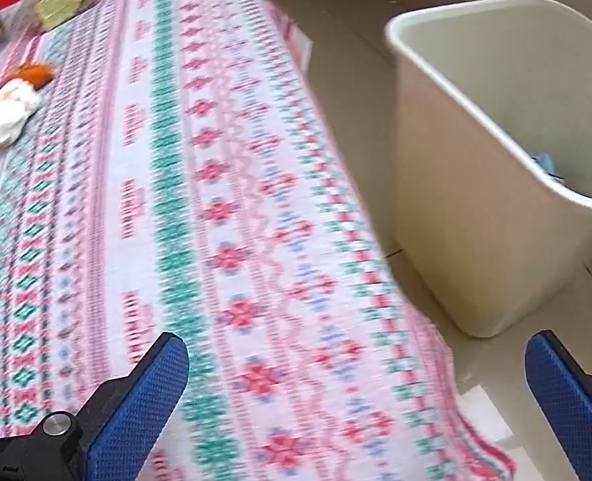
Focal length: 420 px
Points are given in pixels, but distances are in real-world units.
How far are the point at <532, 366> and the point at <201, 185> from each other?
174 mm

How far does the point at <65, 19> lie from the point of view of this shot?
384 mm

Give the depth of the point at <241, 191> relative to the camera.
206 mm

